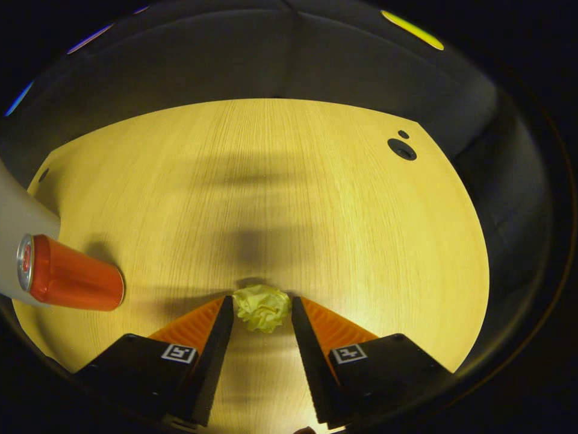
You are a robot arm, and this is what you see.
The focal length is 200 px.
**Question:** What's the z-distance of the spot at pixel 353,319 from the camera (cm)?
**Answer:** I'd say 14.7 cm.

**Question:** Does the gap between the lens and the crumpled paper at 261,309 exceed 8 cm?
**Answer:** Yes

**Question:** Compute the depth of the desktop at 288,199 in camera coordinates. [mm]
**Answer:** Somewhere near 197 mm.

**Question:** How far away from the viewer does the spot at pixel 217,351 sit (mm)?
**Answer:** Roughly 75 mm.

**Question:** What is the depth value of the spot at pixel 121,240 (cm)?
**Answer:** It's roughly 14.8 cm from the lens.

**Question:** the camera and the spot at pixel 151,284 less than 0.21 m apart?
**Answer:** Yes

